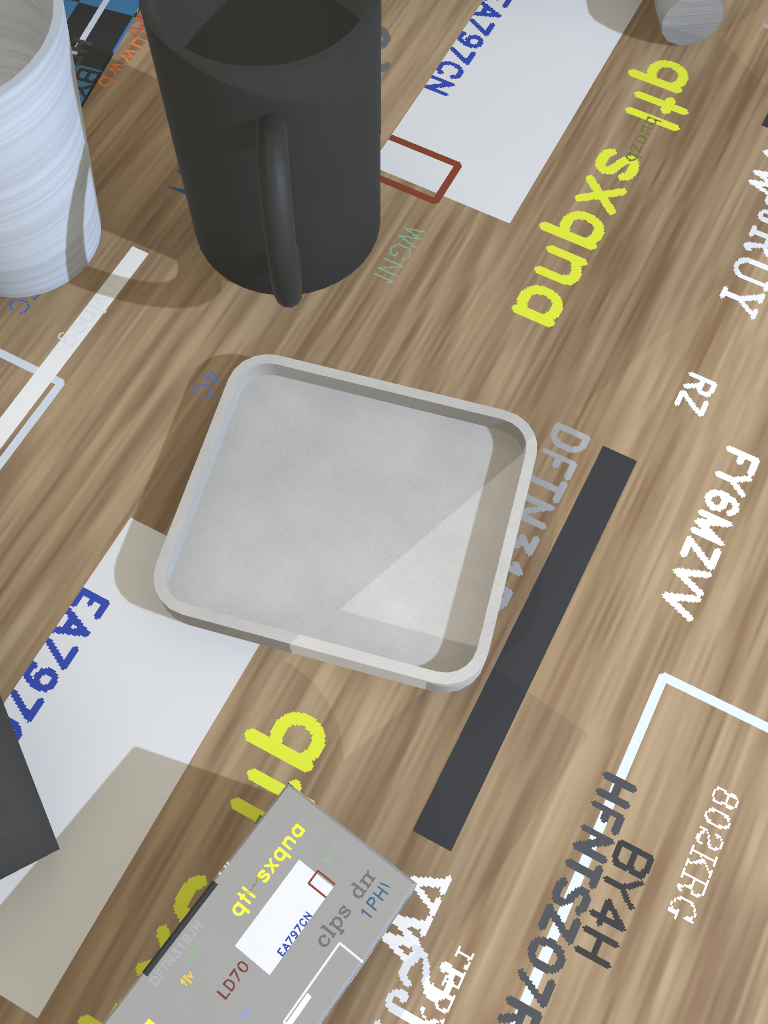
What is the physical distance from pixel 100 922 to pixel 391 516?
0.163 meters

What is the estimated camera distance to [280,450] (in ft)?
1.264

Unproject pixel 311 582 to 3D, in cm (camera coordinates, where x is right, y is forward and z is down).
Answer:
(-2.5, 36.4, 2.5)

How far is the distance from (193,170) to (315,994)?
0.271m

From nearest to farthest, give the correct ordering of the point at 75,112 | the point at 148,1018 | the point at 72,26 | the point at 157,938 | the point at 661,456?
the point at 148,1018, the point at 157,938, the point at 75,112, the point at 661,456, the point at 72,26

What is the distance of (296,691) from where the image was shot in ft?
1.154

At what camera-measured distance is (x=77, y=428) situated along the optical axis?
392 mm

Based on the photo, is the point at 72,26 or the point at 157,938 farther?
the point at 72,26

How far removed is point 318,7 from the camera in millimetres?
375

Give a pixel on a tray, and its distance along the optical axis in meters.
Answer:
(350, 522), 0.374 meters

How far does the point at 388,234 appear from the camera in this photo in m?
0.430

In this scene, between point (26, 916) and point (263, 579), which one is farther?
point (263, 579)

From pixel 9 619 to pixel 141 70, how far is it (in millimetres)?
258

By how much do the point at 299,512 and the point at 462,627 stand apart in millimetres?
72

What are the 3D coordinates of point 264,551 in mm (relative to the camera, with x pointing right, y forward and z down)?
(-42, 369, 14)

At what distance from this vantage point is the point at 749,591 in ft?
1.205

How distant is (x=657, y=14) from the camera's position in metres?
0.468

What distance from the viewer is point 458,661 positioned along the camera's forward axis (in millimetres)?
353
